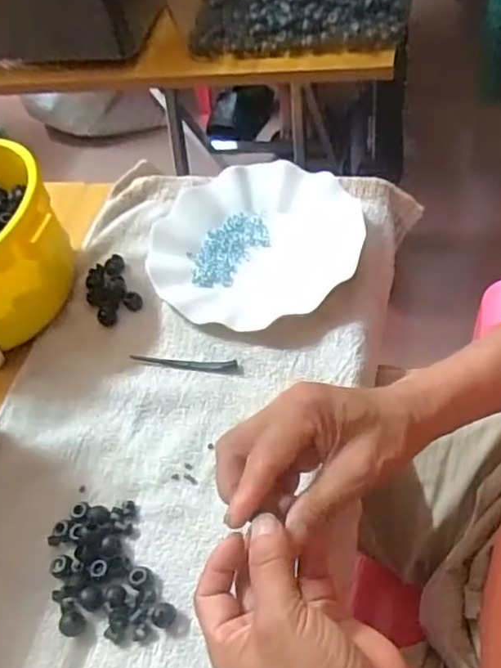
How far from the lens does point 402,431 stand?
33.7cm

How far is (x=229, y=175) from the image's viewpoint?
23.19 inches

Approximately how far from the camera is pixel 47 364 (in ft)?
1.713

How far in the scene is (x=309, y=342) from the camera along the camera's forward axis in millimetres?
478

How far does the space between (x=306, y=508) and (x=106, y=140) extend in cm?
151.0

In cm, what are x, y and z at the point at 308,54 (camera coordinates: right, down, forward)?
(7.2, -30.8, 74.7)

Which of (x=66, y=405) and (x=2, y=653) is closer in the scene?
(x=2, y=653)

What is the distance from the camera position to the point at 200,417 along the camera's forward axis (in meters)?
0.458

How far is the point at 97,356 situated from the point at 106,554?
0.179 metres

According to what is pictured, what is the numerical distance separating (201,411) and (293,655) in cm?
22.7

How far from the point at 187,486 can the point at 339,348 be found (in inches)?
6.25

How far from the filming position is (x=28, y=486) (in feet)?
1.461

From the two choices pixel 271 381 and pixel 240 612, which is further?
pixel 271 381

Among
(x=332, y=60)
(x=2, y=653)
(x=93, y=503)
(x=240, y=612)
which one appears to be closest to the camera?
(x=240, y=612)

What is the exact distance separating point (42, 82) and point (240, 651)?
0.744 meters

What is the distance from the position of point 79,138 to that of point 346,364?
1.366 meters

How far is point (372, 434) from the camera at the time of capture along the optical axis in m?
0.327

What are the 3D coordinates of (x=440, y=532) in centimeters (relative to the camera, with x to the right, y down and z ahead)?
(15.0, 15.9, 43.8)

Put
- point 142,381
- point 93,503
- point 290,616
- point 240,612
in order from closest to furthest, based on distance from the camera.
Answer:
point 290,616, point 240,612, point 93,503, point 142,381

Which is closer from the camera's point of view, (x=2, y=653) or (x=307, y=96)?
(x=2, y=653)

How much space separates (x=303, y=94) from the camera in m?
0.810

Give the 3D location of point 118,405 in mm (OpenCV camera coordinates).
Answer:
(-101, 61, 478)

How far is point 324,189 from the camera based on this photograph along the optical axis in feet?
1.825
